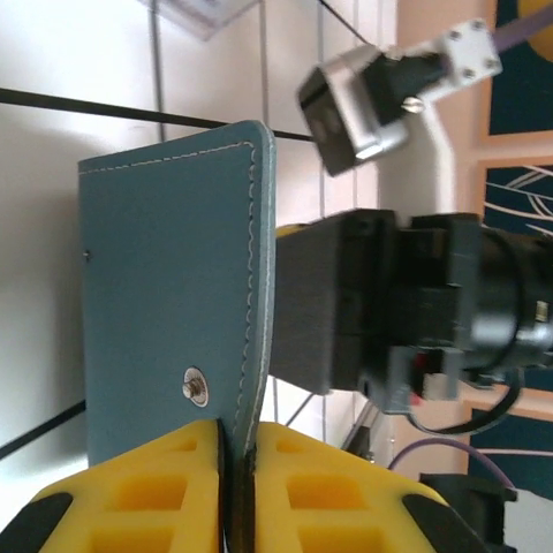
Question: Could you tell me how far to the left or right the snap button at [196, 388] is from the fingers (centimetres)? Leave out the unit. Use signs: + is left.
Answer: 0.9

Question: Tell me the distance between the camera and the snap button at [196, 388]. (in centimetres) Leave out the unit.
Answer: 9.8

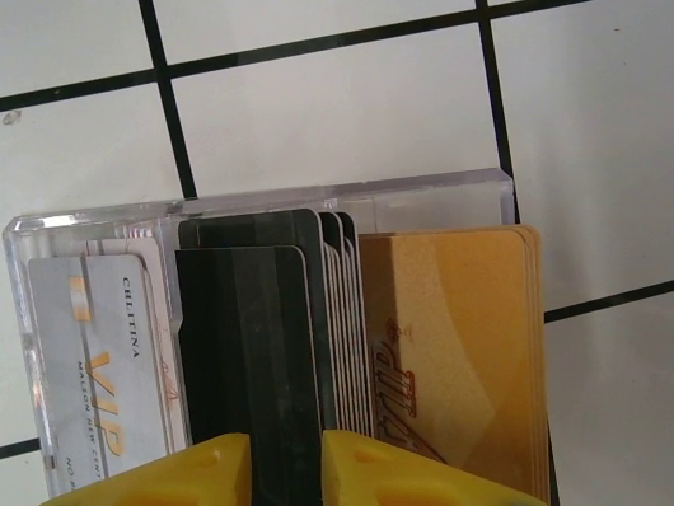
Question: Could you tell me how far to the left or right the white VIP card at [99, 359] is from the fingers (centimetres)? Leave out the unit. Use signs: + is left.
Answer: 4.1

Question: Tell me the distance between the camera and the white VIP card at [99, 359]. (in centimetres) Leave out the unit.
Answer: 11.1

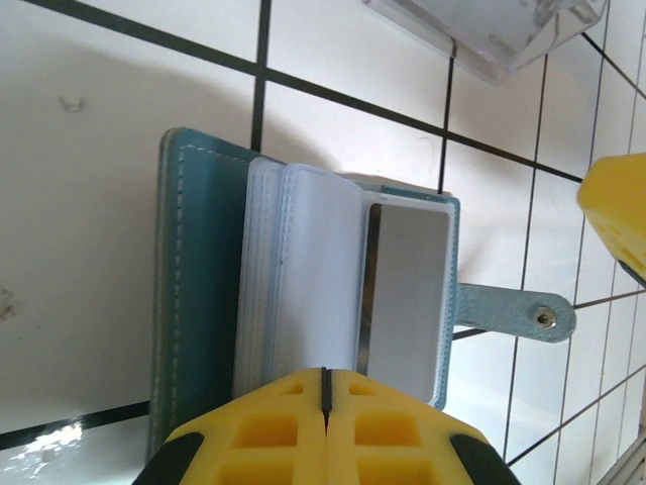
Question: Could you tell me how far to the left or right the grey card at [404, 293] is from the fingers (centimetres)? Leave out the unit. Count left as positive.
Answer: -3.1

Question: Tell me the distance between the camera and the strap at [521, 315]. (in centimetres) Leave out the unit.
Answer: 17.9

